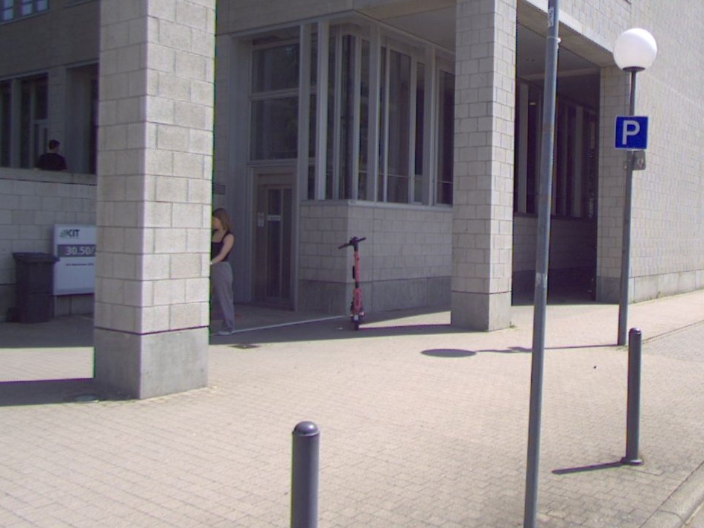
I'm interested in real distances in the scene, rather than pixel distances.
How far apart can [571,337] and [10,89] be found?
48.6 feet

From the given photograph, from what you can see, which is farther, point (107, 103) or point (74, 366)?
point (74, 366)

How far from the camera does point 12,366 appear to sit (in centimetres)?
710

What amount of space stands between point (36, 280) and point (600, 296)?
10.2 m

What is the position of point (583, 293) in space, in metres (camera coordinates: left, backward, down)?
(-5.29, -16.36, 0.64)

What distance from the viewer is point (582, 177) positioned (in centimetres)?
2085

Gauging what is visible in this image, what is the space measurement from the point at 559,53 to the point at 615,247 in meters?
11.5

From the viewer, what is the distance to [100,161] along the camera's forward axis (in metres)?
6.38

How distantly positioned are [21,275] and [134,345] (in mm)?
5499

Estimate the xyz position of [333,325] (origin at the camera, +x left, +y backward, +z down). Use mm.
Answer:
(236, -10621, 830)

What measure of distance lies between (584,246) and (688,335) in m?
9.27

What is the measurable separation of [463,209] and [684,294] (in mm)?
8981

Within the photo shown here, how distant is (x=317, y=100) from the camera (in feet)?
40.0

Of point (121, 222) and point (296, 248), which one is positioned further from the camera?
point (296, 248)

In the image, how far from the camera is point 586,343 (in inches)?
357

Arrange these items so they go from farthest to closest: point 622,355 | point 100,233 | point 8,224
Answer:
point 8,224 → point 622,355 → point 100,233

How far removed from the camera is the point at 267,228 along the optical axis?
46.0ft

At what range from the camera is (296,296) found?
12.6 m

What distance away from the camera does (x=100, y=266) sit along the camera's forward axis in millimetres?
6376

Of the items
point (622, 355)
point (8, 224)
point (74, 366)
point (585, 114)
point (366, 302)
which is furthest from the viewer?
point (585, 114)

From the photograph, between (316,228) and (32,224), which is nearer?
(32,224)

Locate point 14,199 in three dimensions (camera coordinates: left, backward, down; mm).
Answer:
(4615, -10980, -875)

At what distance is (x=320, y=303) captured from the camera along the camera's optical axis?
12.2 meters
